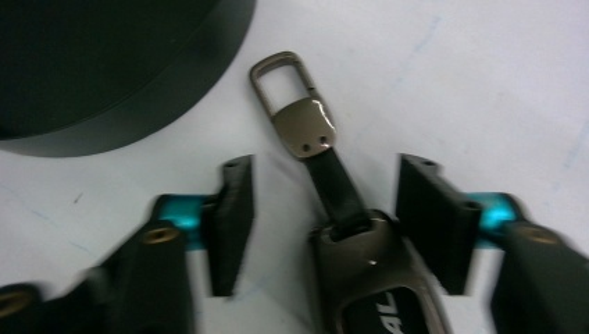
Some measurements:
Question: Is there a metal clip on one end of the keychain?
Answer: Yes, there is a metal clip on one end of the keychain.

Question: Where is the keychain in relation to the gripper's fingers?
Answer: The keychain is between the gripper's two fingers.

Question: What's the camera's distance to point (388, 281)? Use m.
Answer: About 0.092 meters

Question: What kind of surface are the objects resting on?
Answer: A white surface with faint marks

